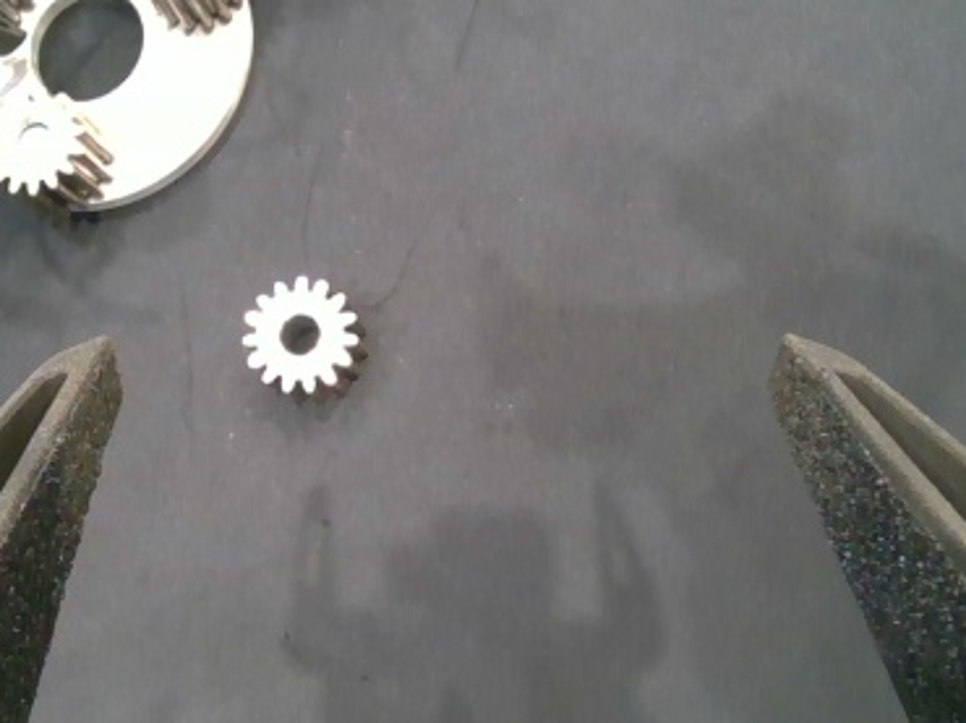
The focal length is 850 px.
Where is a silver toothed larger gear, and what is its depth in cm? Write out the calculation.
Location: (306, 327)
Endpoints: (295, 280), (310, 394)
Size in the image = √((310 - 295)² + (394 - 280)²) = 115 px
Physical size ≈ 4.1 cm
Depth = focal length × physical size / size in the image = 850 × 4.1 / 115 = 30.3 cm
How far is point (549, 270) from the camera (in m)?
0.315
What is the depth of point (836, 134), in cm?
30.5
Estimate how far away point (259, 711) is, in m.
0.312
